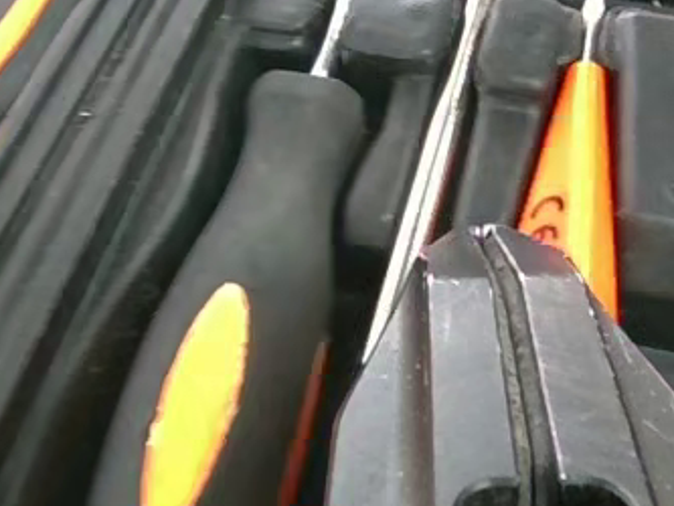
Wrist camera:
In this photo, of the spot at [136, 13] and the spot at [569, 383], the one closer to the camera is the spot at [569, 383].
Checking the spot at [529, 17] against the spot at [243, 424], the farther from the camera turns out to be the spot at [529, 17].
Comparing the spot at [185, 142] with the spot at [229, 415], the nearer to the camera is the spot at [229, 415].
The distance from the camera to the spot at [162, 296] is 11 centimeters.
